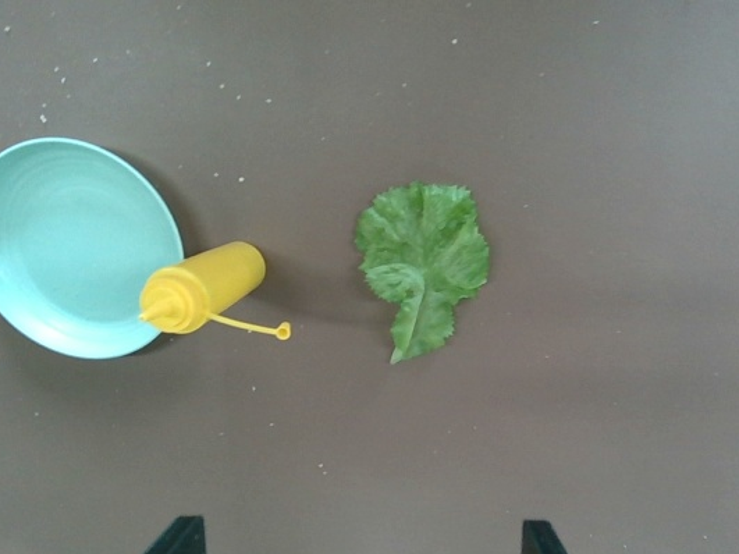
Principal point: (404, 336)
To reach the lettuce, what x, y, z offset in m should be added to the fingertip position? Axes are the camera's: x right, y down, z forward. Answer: 0.026, -0.144, 0.320
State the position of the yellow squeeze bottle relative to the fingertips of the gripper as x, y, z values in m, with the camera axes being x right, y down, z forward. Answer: -0.134, -0.089, 0.196
